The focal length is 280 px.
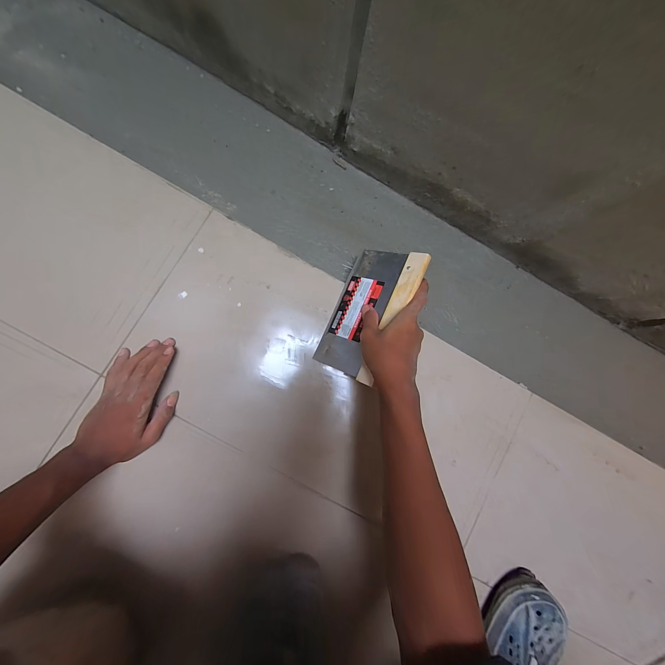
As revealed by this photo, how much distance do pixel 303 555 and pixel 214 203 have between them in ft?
1.86

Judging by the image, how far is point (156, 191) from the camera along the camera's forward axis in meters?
0.43

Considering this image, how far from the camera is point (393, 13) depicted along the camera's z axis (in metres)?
0.30

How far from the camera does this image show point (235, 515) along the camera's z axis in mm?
405

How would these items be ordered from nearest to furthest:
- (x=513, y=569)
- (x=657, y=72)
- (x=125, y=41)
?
(x=657, y=72)
(x=513, y=569)
(x=125, y=41)

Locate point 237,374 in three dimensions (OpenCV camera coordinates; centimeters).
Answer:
(-14.6, 6.5, 43.0)

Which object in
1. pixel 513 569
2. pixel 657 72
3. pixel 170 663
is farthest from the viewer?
pixel 513 569

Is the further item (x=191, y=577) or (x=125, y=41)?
(x=125, y=41)

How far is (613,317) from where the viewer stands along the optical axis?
1.709 feet

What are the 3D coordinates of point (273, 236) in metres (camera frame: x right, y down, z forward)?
(-0.101, -0.165, 0.479)

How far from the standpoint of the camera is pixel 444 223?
1.728 feet

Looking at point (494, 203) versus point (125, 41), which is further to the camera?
point (125, 41)

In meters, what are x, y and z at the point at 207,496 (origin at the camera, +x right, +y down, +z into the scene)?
(-0.183, 0.239, 0.407)

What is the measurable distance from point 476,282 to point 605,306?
0.23 m

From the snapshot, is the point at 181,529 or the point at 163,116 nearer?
the point at 181,529

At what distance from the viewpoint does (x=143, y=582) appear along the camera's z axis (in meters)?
0.37

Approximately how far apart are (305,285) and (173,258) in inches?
8.05

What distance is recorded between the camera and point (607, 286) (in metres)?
0.46

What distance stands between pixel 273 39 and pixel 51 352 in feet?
1.74

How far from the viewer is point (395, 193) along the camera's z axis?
20.35 inches

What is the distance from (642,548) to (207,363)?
2.601 feet

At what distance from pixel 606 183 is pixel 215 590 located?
2.335 ft

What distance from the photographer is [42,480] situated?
30.3cm
